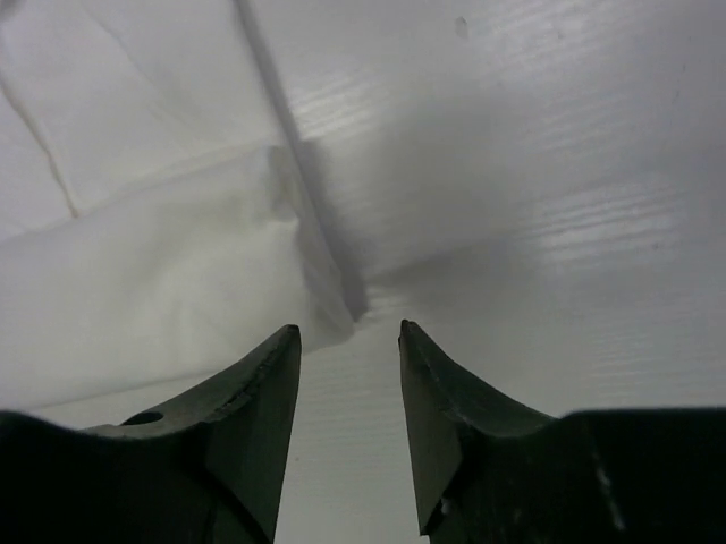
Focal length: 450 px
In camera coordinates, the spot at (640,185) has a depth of 146 mm.
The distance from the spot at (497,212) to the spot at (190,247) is 124 mm.
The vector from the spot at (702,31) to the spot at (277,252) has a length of 155 mm.
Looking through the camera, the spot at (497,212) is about 159 mm away.
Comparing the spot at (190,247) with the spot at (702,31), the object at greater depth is the spot at (190,247).
